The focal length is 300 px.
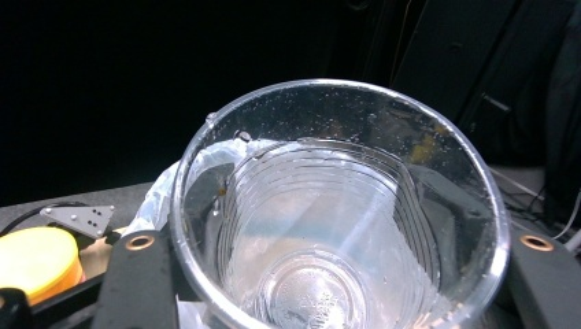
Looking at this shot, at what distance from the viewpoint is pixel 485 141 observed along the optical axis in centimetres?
186.9

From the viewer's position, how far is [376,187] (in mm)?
131

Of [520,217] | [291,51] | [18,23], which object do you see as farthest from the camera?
[520,217]

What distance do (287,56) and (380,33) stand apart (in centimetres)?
44.9

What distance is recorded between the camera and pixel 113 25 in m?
0.821

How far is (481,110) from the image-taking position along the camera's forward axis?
4.778 feet

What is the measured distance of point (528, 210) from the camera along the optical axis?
6.305 ft

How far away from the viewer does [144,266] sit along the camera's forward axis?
0.062 m

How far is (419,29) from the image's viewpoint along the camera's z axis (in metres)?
1.324

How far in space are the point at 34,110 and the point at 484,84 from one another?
1.707 meters

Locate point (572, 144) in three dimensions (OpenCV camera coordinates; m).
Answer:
(1.566, -0.115, 1.636)

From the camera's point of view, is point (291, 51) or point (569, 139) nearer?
point (291, 51)

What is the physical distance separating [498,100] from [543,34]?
374mm

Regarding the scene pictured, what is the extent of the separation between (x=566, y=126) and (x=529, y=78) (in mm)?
327

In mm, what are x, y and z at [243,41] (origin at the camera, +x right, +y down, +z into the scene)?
(-168, -452, 1084)

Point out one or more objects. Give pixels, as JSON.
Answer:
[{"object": "clear cup", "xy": [339, 211]}]

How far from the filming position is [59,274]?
0.766 feet

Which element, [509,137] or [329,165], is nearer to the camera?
[329,165]
